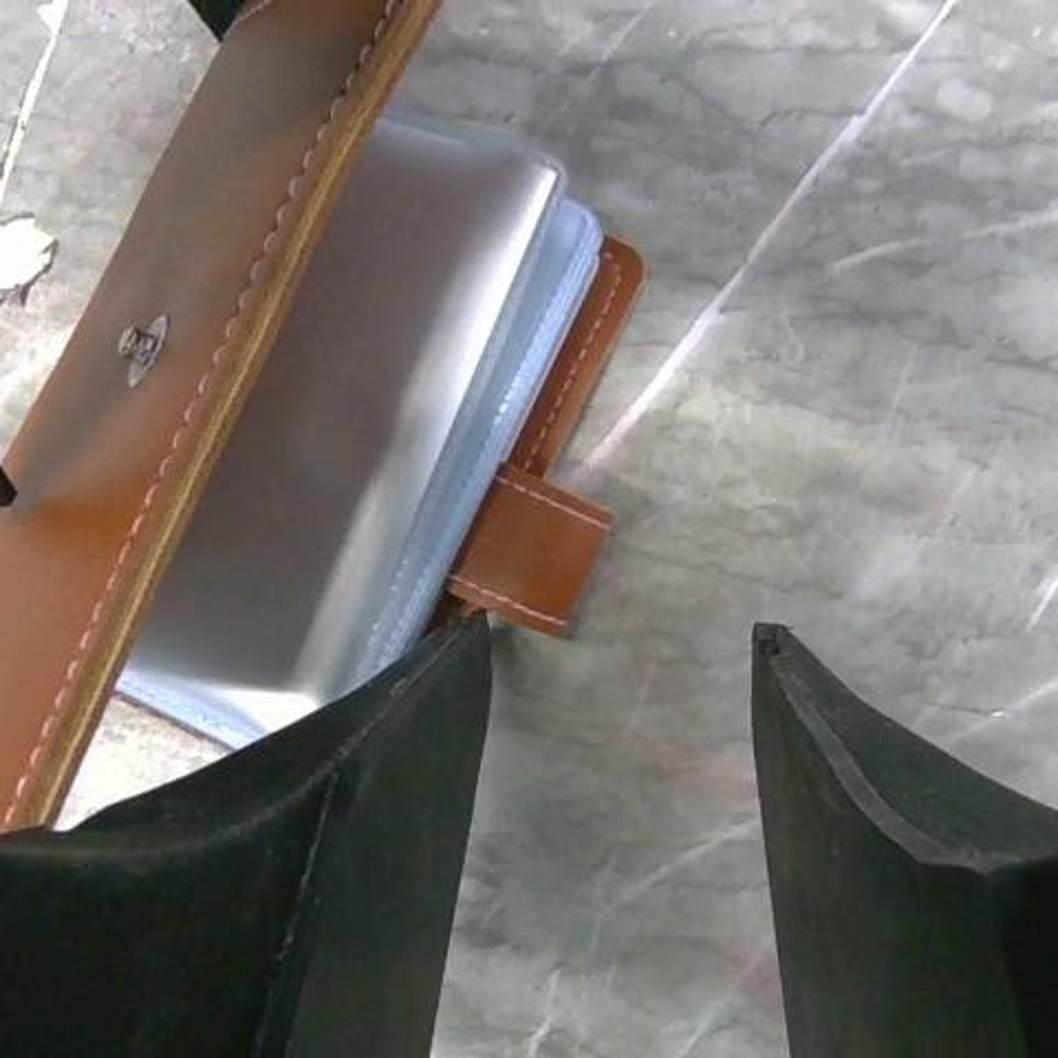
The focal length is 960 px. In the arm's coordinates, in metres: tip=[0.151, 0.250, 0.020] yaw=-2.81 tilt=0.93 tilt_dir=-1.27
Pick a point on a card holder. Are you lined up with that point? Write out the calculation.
Card holder: at (34, 616)
Spot straight below the gripper: (616, 639)
Gap right in the picture ≈ -0.062 m
Gap up in the picture ≈ 0.007 m
Picture right, in the arm's axes = (cos(yaw), sin(yaw)) = (cos(-2.81), sin(-2.81)) = (-0.946, -0.326)
Picture up, in the arm's axes = (-sin(yaw), cos(yaw)) = (0.326, -0.946)
Move = gap right × picture right + gap up × picture up = -0.062 × (-0.946, -0.326) + 0.007 × (0.326, -0.946) = (0.061, 0.014) m
Goal = tip + move = (0.151, 0.250) + (0.061, 0.014) = (0.212, 0.264) m
Length of the move = √(0.061² + 0.014²) = 0.063 m
Lined up (within 0.02 m)? 0.063 ≥ 0.02, so no
